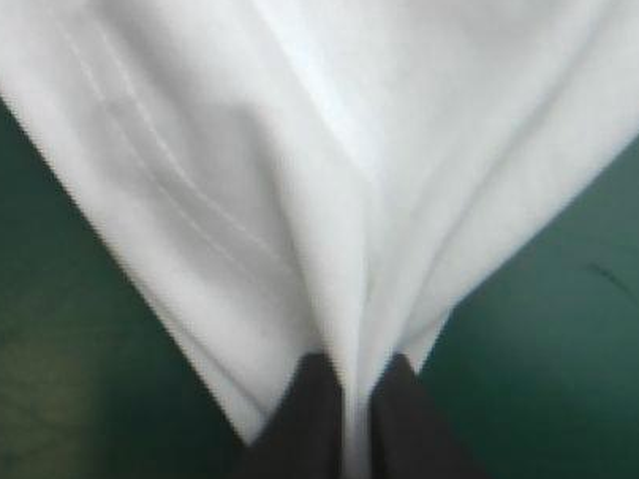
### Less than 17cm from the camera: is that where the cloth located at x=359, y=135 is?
Yes.

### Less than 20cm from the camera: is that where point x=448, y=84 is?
Yes.

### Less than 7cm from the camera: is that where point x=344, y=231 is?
No.

